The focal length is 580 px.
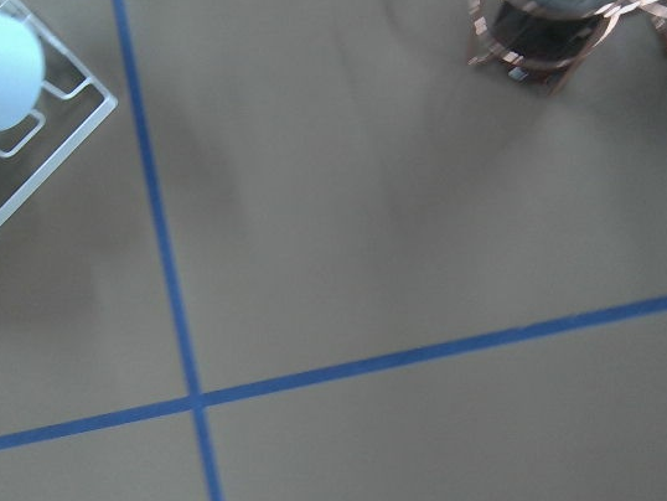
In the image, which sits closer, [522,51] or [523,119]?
[522,51]

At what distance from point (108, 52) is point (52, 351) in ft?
0.775

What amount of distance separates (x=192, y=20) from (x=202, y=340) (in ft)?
0.809

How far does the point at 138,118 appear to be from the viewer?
442 millimetres

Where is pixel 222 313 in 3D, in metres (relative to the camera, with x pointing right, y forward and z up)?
(-0.081, 0.415, -0.046)

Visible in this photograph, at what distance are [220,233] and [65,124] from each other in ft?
0.502

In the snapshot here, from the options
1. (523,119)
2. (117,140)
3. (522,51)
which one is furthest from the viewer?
(117,140)

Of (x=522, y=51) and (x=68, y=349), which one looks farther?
(x=68, y=349)

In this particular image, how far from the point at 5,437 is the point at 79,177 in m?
0.204

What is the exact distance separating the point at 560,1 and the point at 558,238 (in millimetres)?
151

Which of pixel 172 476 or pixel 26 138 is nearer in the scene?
pixel 172 476

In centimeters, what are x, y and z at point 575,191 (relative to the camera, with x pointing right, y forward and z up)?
(16.5, 40.1, 4.0)

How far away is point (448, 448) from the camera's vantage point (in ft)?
1.270

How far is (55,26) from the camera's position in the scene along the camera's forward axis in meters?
0.460

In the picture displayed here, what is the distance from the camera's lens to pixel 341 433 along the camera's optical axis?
395 millimetres

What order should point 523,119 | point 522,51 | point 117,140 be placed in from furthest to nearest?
point 117,140 > point 523,119 > point 522,51

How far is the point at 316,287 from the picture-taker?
41.1 cm

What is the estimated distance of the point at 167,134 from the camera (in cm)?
43.8

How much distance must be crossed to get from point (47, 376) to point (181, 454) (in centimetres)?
11.9

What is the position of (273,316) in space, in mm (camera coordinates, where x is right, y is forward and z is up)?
(-43, 411, -48)

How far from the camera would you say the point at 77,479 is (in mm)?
410

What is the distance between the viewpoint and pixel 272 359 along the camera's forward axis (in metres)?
0.407

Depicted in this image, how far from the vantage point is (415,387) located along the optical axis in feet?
1.294
